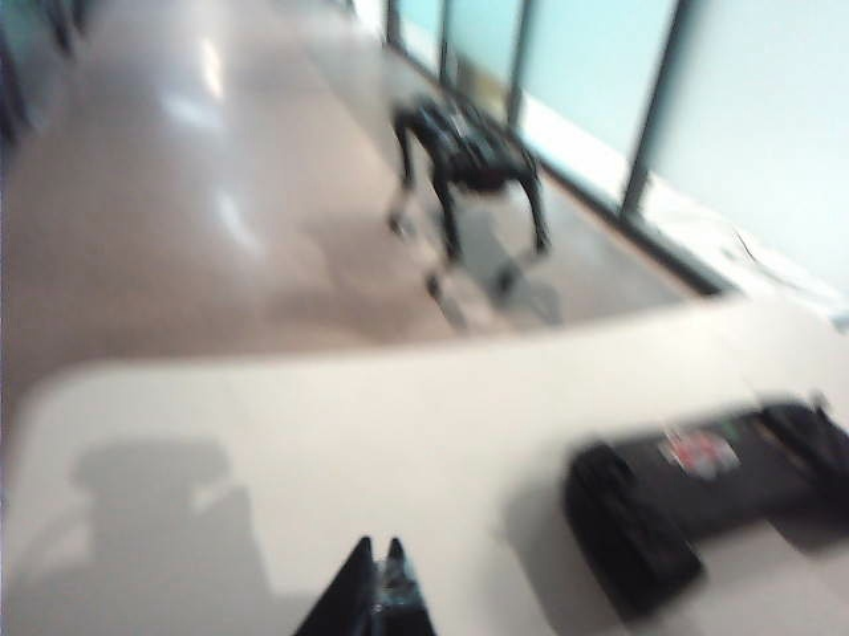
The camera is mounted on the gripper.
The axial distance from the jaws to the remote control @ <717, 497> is 22.9 cm.
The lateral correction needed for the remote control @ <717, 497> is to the right.
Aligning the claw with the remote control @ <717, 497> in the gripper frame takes 19.2 cm right and 21.6 cm down.
